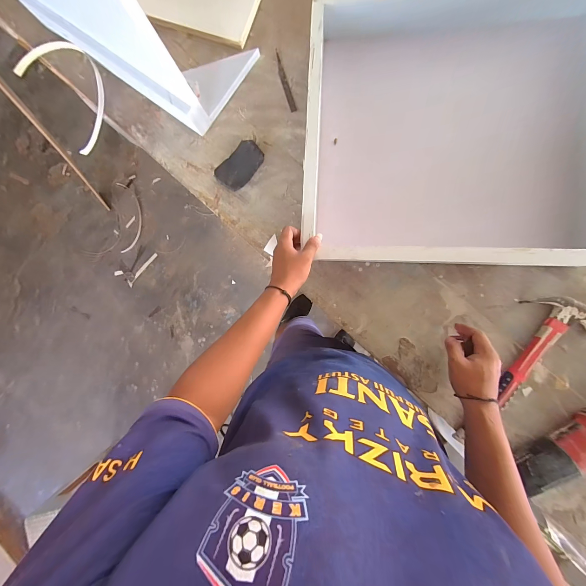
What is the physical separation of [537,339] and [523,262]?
153 mm

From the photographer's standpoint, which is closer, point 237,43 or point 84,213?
point 237,43

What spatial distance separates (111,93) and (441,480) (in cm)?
95.4

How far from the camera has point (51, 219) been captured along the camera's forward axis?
1635mm

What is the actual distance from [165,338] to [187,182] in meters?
1.077

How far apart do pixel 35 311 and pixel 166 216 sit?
959 mm

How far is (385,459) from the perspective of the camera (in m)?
0.243

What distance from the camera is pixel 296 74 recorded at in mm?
560

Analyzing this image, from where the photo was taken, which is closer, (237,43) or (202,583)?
(202,583)

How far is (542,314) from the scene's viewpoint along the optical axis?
1.579 feet

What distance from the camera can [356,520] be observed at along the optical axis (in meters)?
0.177

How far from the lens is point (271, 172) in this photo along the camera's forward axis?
56.5 cm

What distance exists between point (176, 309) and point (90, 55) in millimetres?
1060

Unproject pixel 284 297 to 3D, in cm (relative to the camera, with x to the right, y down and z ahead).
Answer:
(-1.4, 0.8, 41.2)

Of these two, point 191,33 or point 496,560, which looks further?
point 191,33

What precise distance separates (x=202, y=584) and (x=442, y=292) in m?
0.529

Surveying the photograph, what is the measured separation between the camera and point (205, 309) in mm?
1420

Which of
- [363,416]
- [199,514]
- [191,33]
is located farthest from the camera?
[191,33]

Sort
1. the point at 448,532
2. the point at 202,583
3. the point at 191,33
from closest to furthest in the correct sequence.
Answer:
1. the point at 202,583
2. the point at 448,532
3. the point at 191,33

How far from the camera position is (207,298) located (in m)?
1.423

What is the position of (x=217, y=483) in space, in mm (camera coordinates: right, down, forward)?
(-55, 140, 192)

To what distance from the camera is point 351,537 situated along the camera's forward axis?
166 mm

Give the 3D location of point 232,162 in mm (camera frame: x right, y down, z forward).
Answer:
(-128, -275, 552)
